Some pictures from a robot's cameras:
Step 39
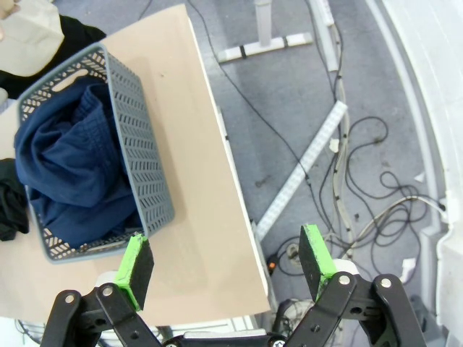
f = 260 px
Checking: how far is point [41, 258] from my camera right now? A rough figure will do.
50 centimetres
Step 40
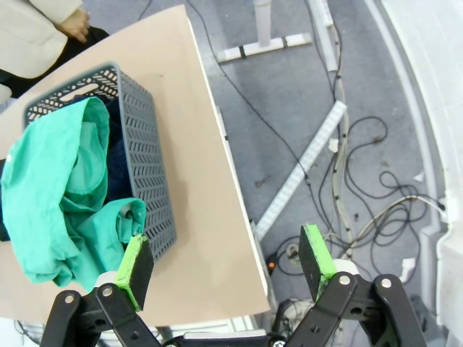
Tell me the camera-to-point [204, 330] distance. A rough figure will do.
59 centimetres
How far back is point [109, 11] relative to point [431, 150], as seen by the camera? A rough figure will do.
27 centimetres
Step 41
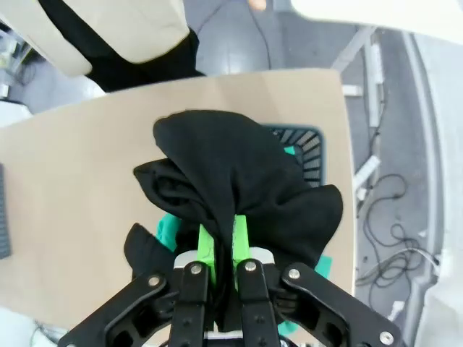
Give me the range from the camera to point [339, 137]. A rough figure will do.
50 centimetres
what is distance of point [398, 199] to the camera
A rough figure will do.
132 centimetres
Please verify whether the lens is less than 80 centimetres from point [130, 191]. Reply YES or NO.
YES
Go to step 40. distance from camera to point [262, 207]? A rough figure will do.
130 centimetres
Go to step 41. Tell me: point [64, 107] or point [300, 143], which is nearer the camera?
Point [300, 143]
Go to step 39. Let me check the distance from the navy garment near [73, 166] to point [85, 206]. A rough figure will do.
7 centimetres
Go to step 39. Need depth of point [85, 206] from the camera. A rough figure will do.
33 centimetres
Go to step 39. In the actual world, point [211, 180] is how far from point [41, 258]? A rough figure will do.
48 centimetres
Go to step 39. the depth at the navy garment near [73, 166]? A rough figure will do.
29 centimetres
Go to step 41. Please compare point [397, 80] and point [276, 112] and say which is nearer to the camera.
Point [276, 112]
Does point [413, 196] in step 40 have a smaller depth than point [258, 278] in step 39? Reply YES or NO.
NO
